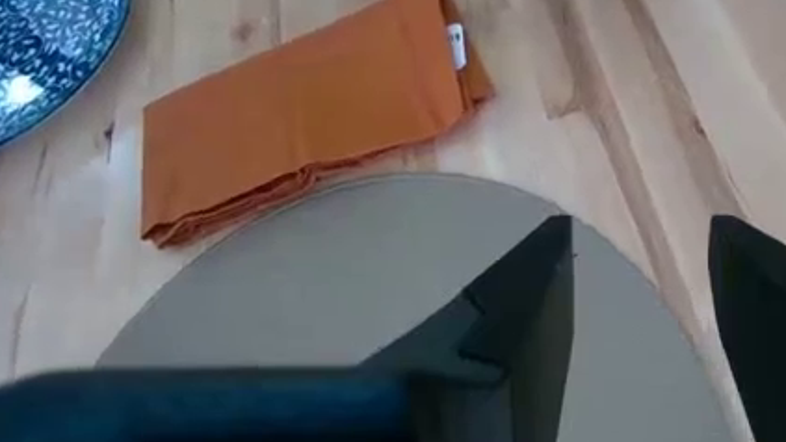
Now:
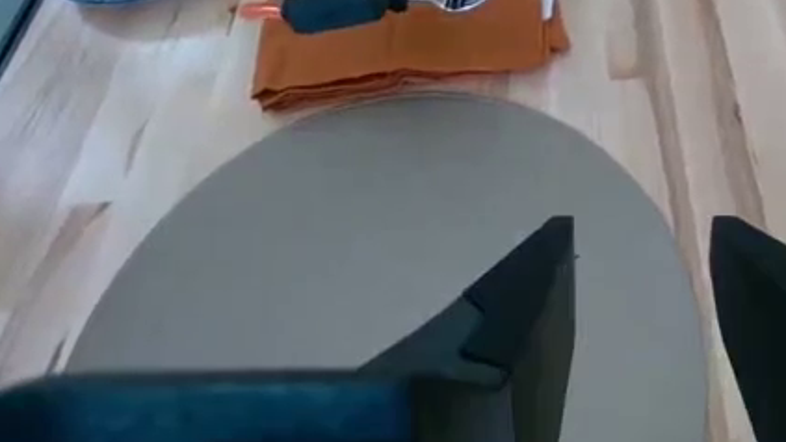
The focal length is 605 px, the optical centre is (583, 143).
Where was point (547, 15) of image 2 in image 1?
[461, 63]
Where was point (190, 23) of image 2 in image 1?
[62, 162]
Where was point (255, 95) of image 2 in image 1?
[147, 234]
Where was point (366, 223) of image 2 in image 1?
[304, 358]
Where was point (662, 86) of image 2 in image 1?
[607, 113]
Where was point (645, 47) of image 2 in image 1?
[579, 72]
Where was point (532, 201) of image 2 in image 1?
hidden
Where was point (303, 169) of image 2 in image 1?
[220, 309]
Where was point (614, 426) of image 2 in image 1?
out of view
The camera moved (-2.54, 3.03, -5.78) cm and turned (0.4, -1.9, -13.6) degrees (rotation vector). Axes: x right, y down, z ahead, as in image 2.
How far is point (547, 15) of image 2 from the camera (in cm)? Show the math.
Same point in image 1: (461, 63)
Lens distortion: small
Without the rotation = (461, 63) rotated by (-0.4, 1.9, 13.6) degrees = (503, 44)
Shift in x = 503 − 547 = -44 px
Pixels from centre = 503 − 583 = -80 px
Depth = (focal length × move right − pixels from centre × move ahead) / shift = (605 × (-2.54) − (-80) × (-5.78)) / (-44) = (-1536.7 − 462.4) / (-44) = -1999.1 / (-44) = 45.4 cm
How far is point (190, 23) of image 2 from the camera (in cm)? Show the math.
Same point in image 1: (62, 162)
Lens distortion: small
Without the rotation = (62, 162) rotated by (-0.4, 1.9, 13.6) degrees = (105, 48)
Shift in x = 105 − 190 = -85 px
Pixels from centre = 105 − 583 = -478 px
Depth = (focal length × move right − pixels from centre × move ahead) / shift = (605 × (-2.54) − (-478) × (-5.78)) / (-85) = (-1536.7 − 2762.84) / (-85) = -4299.54 / (-85) = 50.6 cm
